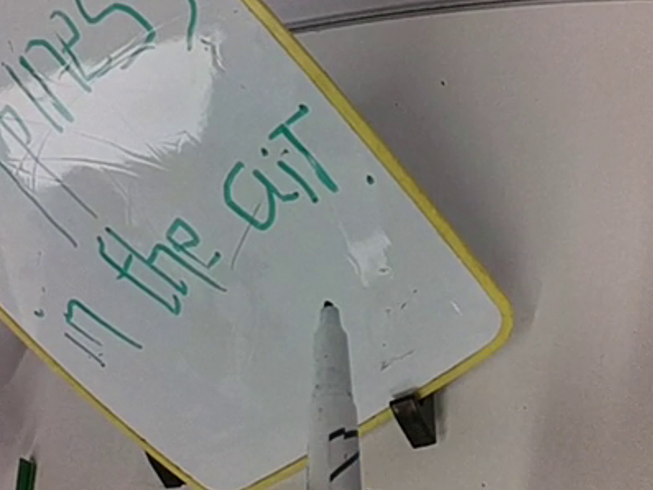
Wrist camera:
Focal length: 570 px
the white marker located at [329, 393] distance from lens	11.6 cm
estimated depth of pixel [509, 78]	40.8 cm
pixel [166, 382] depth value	28.1 cm
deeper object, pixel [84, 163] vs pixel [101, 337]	pixel [101, 337]
